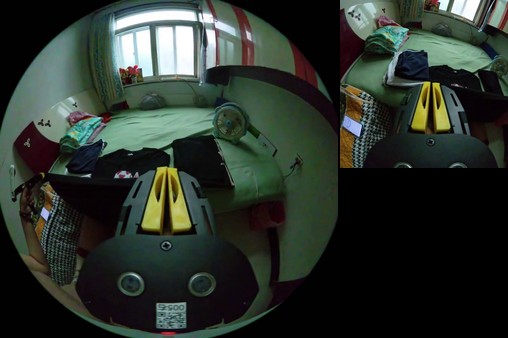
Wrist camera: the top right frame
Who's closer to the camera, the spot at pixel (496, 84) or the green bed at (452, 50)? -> The spot at pixel (496, 84) sits closer.
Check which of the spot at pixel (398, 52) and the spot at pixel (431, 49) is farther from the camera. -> My answer is the spot at pixel (431, 49).
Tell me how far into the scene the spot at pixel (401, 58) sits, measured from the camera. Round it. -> That's 60 cm.
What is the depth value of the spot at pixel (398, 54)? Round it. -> That's 74 cm.
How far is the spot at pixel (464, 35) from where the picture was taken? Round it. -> Close to 169 cm.
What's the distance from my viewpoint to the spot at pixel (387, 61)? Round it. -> Maybe 75 cm.
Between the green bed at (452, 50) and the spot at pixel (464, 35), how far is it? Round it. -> 125 cm or so.
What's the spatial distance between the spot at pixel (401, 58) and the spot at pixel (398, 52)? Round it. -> Roughly 24 cm in a straight line.
